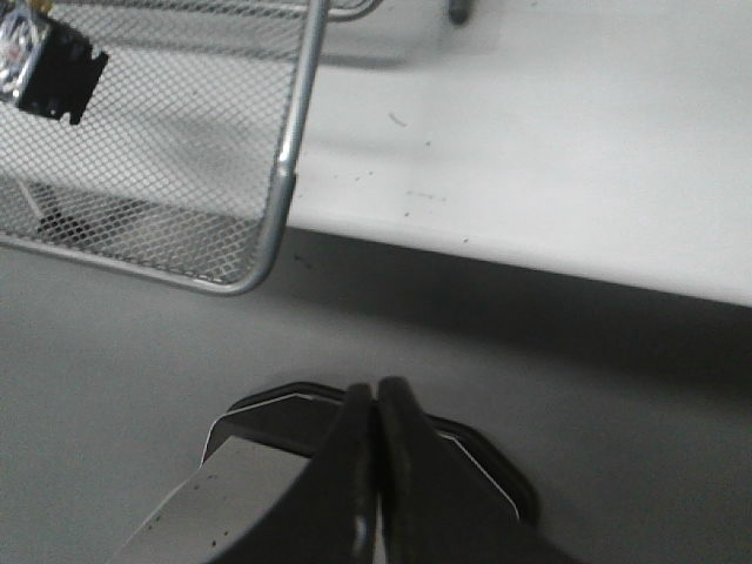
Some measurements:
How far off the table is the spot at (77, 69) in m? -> 0.083 m
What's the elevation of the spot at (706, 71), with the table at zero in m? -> 0.000 m
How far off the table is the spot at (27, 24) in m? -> 0.104 m
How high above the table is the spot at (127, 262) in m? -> 0.092 m
